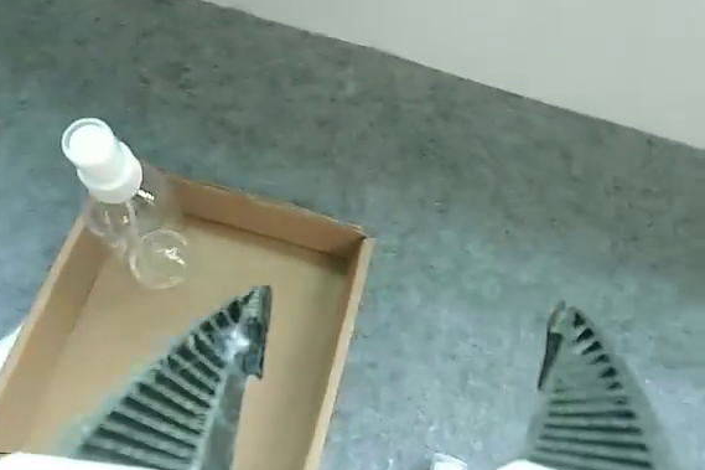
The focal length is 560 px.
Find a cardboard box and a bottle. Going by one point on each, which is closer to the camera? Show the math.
Cardboard box: at (94, 329), depth ≈ 31.1 cm
Bottle: at (133, 213), depth ≈ 24.9 cm
Comparison: 24.9 < 31.1
Answer: bottle
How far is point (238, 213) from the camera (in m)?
0.323
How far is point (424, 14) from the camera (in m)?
0.365
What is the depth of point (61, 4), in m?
0.406
